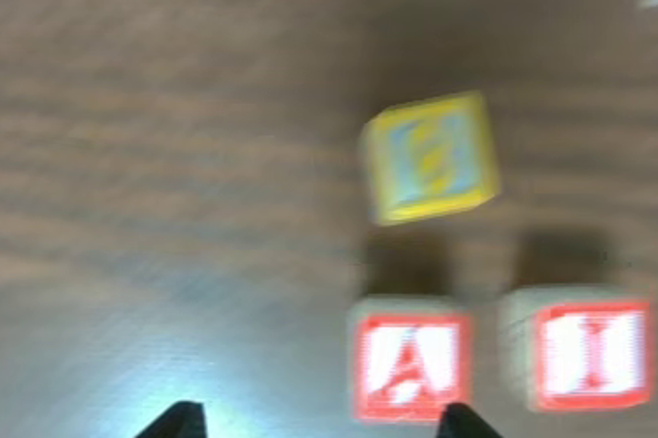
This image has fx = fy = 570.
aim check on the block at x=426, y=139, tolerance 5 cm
Yes
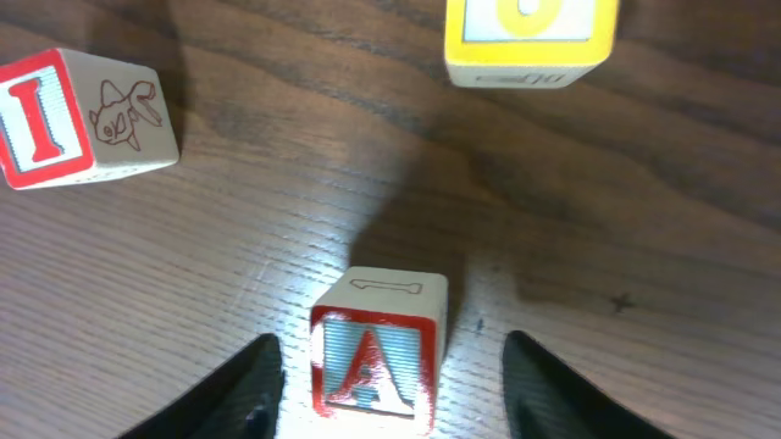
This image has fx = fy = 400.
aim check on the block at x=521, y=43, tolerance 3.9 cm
No
